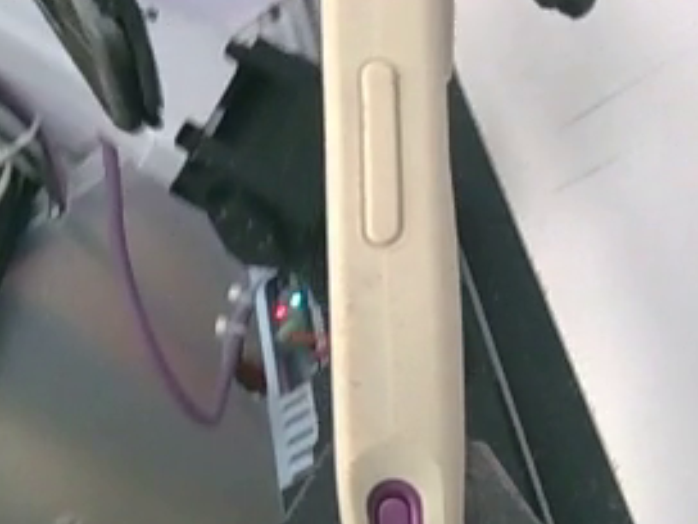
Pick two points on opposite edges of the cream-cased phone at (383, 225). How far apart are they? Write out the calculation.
Physical span ≈ 1.2 cm
Endpoints: (330, 227), (453, 223)
Span in the image = √((453 − 330)² + (227 − 223)²) = 123 px
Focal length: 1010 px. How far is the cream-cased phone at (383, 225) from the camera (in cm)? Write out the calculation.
Depth = focal length × physical span / span in the image = 1010 × 1.2 / 123 = 9.9 cm
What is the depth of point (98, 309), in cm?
69.7
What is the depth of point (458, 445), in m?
0.09
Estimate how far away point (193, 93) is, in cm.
42.7
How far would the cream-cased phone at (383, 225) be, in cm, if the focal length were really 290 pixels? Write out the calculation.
Depth = focal length × physical span / span in the image = 290 × 1.2 / 123 = 2.8 cm
